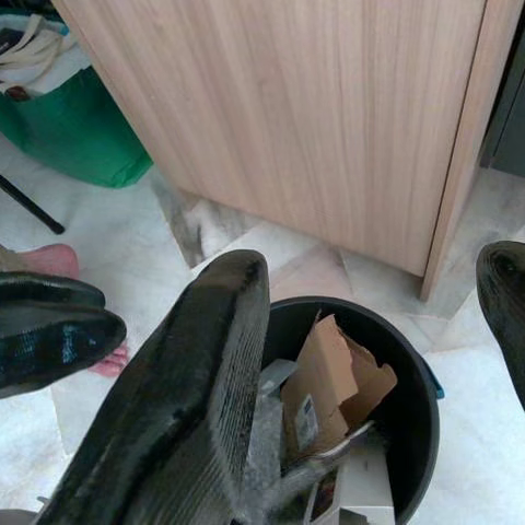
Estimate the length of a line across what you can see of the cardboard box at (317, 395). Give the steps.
True span ≈ 10.2 cm
Opposite edges: (293, 374), (355, 429)
Span in pixels = sqrt((355 - 293)^2 + (429 - 374)^2) = 83 px
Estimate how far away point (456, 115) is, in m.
0.468
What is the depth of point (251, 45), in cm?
50.6
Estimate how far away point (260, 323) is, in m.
0.091
